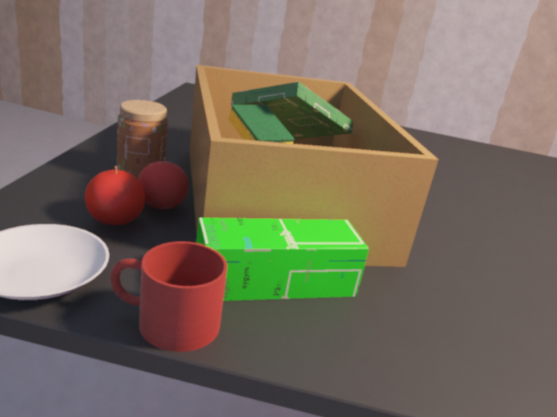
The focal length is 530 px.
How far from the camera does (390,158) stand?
682 millimetres

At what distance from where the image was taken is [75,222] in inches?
29.25

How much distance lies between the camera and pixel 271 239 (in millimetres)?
632

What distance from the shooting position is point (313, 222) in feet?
2.262

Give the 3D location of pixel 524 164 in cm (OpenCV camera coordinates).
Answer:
(61.8, -11.1, 131.4)

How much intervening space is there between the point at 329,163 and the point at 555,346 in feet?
1.192

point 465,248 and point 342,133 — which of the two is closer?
point 465,248

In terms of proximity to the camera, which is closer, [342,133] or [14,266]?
[14,266]

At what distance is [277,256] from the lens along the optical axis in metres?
0.621

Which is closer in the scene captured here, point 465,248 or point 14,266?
point 14,266

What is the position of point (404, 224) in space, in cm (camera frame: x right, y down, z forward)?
(17.6, 2.2, 73.4)

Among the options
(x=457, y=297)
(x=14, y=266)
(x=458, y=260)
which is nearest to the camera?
(x=14, y=266)

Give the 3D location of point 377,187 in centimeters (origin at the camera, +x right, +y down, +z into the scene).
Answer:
(13.2, -2.8, 69.8)

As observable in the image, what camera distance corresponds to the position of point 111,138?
3.424 ft

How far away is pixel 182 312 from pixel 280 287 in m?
0.155

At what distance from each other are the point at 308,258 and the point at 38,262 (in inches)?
12.86

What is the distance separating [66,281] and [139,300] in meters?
0.106

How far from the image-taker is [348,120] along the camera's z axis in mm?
912

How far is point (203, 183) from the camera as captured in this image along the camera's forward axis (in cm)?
70.7

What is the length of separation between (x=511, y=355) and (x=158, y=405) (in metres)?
1.223

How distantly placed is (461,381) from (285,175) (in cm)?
31.3

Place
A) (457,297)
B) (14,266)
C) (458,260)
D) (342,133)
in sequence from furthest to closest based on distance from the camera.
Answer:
(342,133) > (458,260) > (457,297) > (14,266)

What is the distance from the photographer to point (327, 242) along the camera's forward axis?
64.8 centimetres
